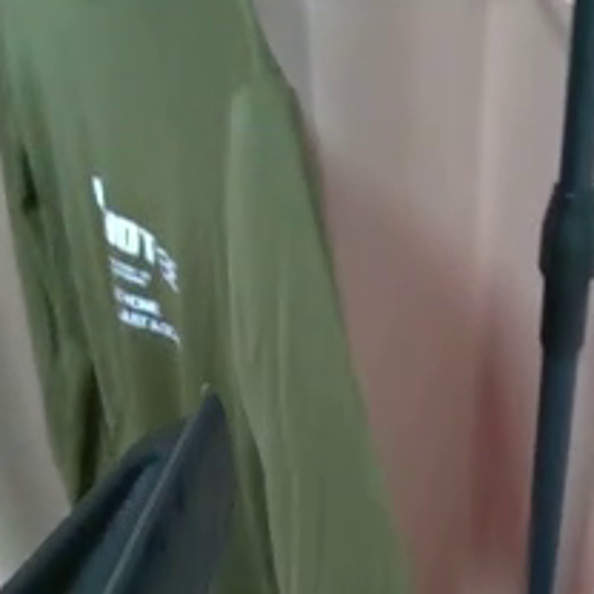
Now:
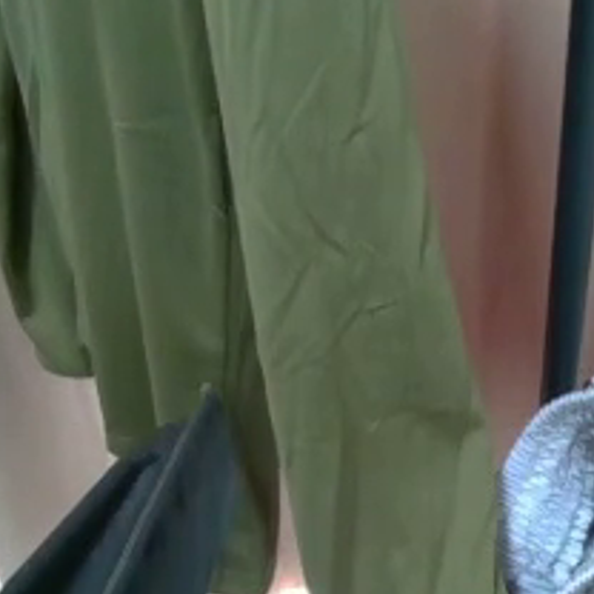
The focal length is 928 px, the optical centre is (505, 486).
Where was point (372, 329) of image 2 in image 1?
out of view
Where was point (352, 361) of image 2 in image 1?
out of view
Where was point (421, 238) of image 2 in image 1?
out of view
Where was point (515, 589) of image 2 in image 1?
out of view
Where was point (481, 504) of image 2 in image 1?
out of view
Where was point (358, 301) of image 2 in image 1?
out of view
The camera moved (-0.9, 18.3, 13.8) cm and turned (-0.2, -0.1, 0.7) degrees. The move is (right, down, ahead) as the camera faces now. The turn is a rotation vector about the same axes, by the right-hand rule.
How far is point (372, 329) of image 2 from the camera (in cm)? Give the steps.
In image 1: out of view, so can't triangulate
Estimated depth ≈ 32.7 cm
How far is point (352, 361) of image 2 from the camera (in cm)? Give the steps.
In image 1: out of view, so can't triangulate
Estimated depth ≈ 33.1 cm
